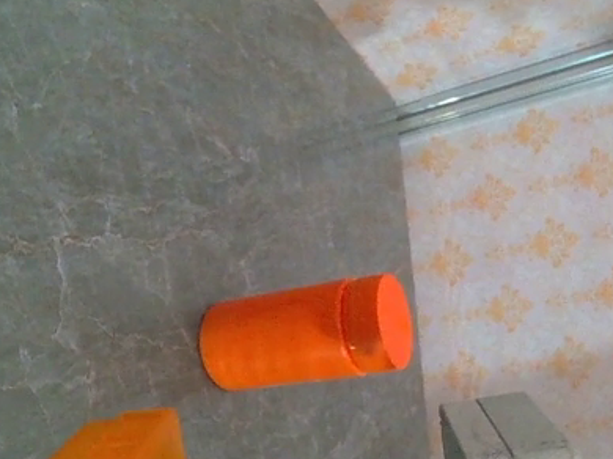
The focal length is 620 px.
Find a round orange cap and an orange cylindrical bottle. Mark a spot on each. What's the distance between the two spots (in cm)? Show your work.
Round orange cap: pixel (378, 329), depth ≈ 30.1 cm
Orange cylindrical bottle: pixel (338, 329), depth ≈ 31.0 cm
Offset across the image ≈ 1.9 cm
Depth offset = 31.0 − 30.1 = 0.9 cm
Straight-line distance = √(offset across the image² + depth offset²) = √(1.9² + 0.9²) = 2.1 cm
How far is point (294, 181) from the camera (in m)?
0.486
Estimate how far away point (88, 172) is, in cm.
29.2
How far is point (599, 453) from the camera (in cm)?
66.9
